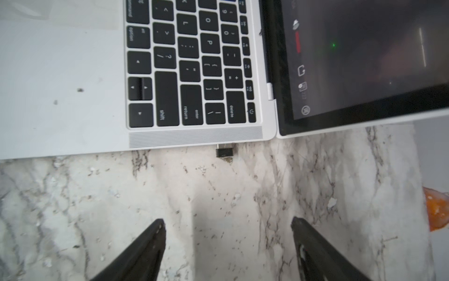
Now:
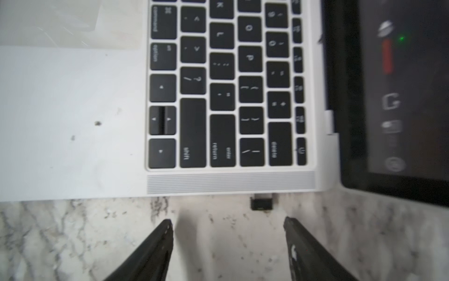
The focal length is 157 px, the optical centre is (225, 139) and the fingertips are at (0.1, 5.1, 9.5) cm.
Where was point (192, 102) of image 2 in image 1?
[165, 74]
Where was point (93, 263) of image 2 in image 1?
[78, 216]
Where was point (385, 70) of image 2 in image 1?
[297, 51]
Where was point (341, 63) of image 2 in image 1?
[274, 49]
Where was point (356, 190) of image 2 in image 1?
[289, 136]
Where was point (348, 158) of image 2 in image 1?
[282, 114]
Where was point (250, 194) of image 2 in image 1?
[215, 144]
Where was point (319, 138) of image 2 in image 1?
[263, 103]
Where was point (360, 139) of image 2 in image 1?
[288, 100]
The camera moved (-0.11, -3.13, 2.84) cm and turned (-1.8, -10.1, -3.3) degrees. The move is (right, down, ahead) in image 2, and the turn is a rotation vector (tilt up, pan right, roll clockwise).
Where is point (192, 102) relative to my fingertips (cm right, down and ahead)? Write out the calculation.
Same point in image 1: (165, 74)
Lens distortion: small, but non-square pixels can throw off triangulation
Depth ≈ 9.9 cm
Right of the camera = (x − centre x) × depth ÷ focal length = (192 − 225) × 9.9 ÷ 157 = -2.1 cm
Down from the camera = (y − centre y) × depth ÷ focal length = (102 − 139) × 9.9 ÷ 157 = -2.3 cm
Offset = (right, down, depth) − fingertips = (-2.1, -2.3, 9.9) − (0.1, 5.1, 9.5) = (-2.2, -7.4, 0.4) cm
Would the fingertips close on that exact spot? no
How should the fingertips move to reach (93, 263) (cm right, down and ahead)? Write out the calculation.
Same point in image 1: (78, 216)
Lens distortion: small
With the camera's turn undone = (78, 216) rotated by (1.8, 10.1, 3.3) degrees = (121, 194)
Shift in y = 194 − 263 = -69 px
Pixels from centre = 194 − 139 = 55 px
Depth = (focal length × move down − pixels from centre × move ahead) ÷ shift = (157 × (-3.13) − 55 × 2.84) ÷ (-69) = (-491.41 − 156.2) ÷ (-69) = -647.61 ÷ (-69) = 9.4 cm
Right of the camera ≈ -7.9 cm
Down from the camera ≈ 6.9 cm
Offset = (right, down, depth) − fingertips = (-7.9, 6.9, 9.4) − (0.1, 5.1, 9.5) = (-8.0, 1.8, -0.1) cm
Would the fingertips close on that exact spot? no
